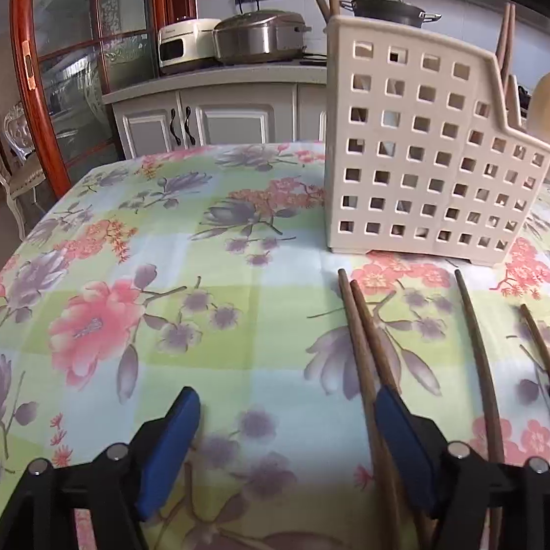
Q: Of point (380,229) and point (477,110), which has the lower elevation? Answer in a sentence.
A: The one that's lower is point (380,229).
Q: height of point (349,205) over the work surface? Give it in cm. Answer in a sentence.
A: Point (349,205) is 3.8 centimeters above the work surface.
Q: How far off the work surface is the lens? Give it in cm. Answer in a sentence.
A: The camera is 12.9 centimeters above the work surface.
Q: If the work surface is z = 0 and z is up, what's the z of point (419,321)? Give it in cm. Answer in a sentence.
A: Point (419,321) is 0.0 centimeters above the work surface.
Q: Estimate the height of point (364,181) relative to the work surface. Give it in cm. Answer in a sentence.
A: Point (364,181) is 5.7 centimeters above the work surface.
